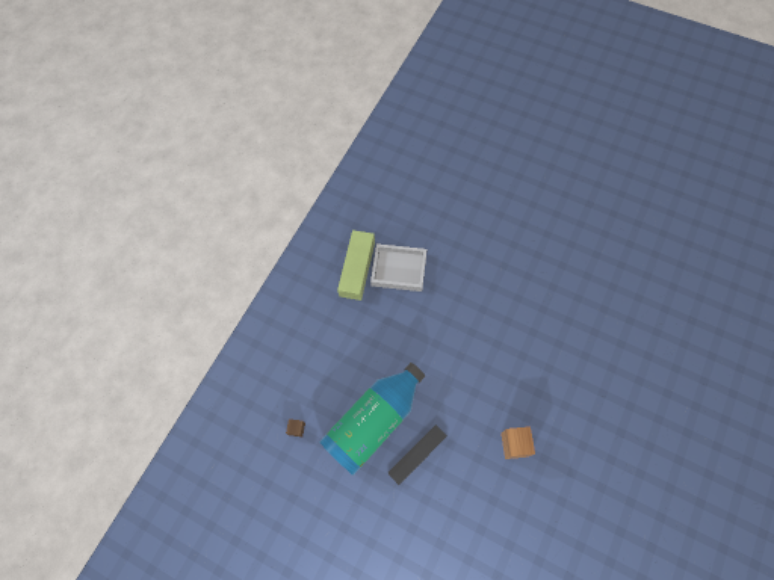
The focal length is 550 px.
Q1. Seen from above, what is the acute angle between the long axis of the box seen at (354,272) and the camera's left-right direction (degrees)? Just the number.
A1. 79

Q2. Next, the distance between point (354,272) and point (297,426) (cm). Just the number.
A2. 25.0

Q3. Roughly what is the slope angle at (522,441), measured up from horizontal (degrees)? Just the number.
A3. 0

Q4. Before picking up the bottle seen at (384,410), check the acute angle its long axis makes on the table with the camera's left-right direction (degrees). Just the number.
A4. 47

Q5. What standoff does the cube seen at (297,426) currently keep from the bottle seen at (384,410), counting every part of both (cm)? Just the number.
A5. 3.3

